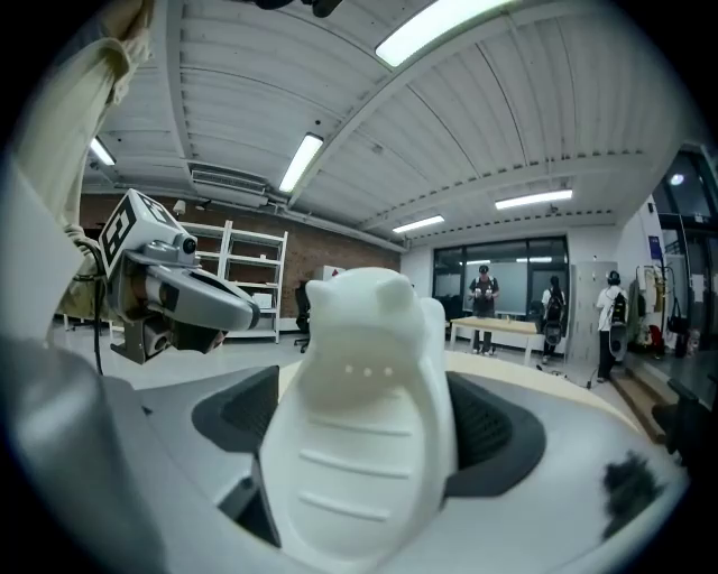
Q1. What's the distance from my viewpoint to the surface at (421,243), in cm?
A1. It's roughly 517.4 centimeters from the lens.

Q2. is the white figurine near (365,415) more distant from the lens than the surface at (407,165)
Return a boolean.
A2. False

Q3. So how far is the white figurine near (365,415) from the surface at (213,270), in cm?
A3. Best guess: 377.1 centimeters.

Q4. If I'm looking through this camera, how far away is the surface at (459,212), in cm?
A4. Approximately 335.7 centimeters.

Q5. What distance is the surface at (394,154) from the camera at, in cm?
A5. About 197.0 centimeters from the camera.

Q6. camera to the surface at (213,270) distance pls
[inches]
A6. It's 101.7 inches away.

